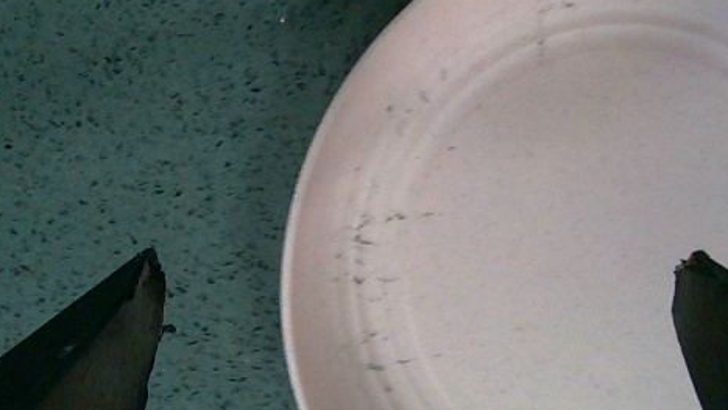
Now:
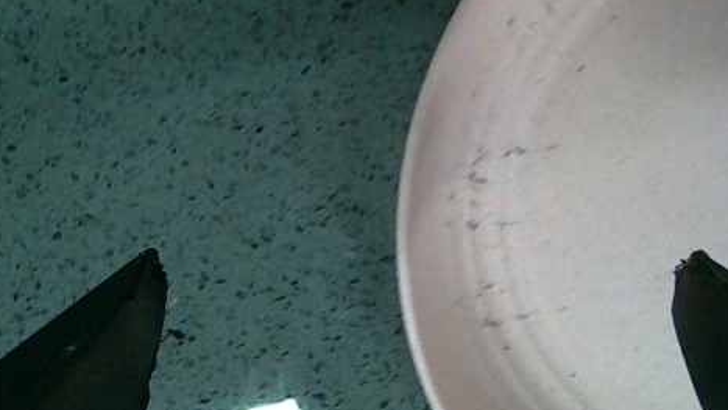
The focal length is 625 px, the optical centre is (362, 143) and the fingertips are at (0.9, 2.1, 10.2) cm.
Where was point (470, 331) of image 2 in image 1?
[354, 374]
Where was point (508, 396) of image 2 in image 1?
out of view
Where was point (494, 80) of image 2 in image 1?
[376, 157]
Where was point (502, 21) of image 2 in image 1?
[382, 107]
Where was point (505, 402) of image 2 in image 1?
out of view
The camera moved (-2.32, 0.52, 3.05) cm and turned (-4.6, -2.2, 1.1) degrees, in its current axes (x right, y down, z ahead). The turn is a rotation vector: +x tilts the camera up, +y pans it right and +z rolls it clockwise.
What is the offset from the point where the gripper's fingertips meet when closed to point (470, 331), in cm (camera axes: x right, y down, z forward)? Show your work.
Match in image 1: (354, 374)
Lens distortion: small
With the camera's turn undone = (354, 374) rotated by (4.6, 2.2, -1.1) degrees = (382, 318)
Parallax in x = 382 − 470 = -88 px
Pixels from centre = 382 − 362 = 20 px
Depth = (focal length × move right − pixels from centre × move ahead) ÷ parallax = (625 × (-2.32) − 20 × 3.05) ÷ (-88) = (-1450 − 61) ÷ (-88) = -1511 ÷ (-88) = 17.2 cm
Right of the camera = (x − centre x) × depth ÷ focal length = (470 − 362) × 17.2 ÷ 625 = 3.0 cm
Down from the camera = (y − centre y) × depth ÷ focal length = (331 − 143) × 17.2 ÷ 625 = 5.2 cm
From the fingertips = (right, down, depth) − fingertips = (3.0, 5.2, 17.2) − (0.9, 2.1, 10.2) = (2.1, 3.1, 7.0) cm
Between the fingers? no
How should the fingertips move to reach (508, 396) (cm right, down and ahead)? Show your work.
Match in image 1: out of view, so can't triangulate
Depth ≈ 17.4 cm
Right of the camera = (x − centre x) × depth ÷ focal length = (508 − 362) × 17.4 ÷ 625 = 4.1 cm
Down from the camera = (y − centre y) × depth ÷ focal length = (396 − 143) × 17.4 ÷ 625 = 7.0 cm
From the fingertips = (right, down, depth) − fingertips = (4.1, 7.0, 17.4) − (0.9, 2.1, 10.2) = (3.2, 4.9, 7.2) cm
Between the fingers? no
